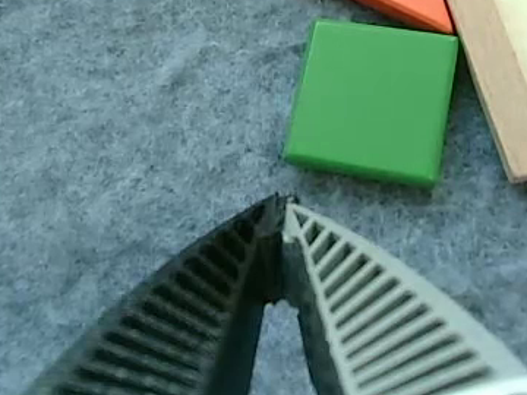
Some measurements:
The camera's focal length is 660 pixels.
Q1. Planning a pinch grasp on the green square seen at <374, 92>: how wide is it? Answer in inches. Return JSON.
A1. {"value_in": 1.3}

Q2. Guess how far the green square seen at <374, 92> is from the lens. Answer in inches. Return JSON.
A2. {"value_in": 5.9}

